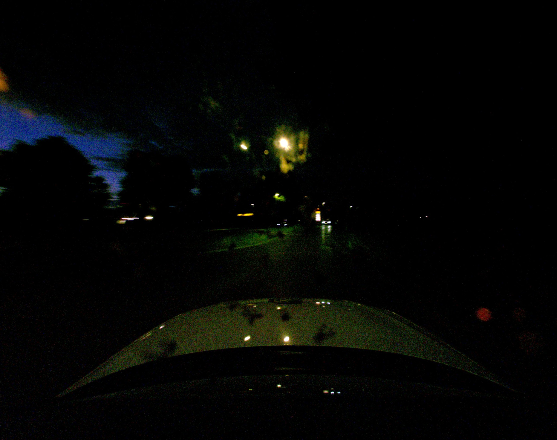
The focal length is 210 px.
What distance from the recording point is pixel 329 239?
50.8ft

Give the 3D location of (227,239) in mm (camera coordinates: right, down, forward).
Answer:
(-2933, 1060, 11089)

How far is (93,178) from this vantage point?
26.0 metres

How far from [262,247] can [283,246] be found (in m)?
1.14

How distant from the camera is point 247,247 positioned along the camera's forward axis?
1041 cm

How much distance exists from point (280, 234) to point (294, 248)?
780 centimetres

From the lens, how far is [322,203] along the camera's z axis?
254 feet

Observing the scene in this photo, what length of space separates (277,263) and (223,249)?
3.70 metres

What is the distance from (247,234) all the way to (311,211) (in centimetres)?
5837

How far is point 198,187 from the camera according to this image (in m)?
41.0

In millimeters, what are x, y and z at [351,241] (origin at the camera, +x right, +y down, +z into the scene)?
(3438, 1108, 10370)

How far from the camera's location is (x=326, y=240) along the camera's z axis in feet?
46.2

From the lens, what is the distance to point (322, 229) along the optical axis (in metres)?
26.7

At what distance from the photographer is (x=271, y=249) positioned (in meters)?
9.88

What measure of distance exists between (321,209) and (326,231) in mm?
54519

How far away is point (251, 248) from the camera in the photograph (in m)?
10.2

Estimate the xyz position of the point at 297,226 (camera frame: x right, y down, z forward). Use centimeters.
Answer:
(190, 95, 2606)
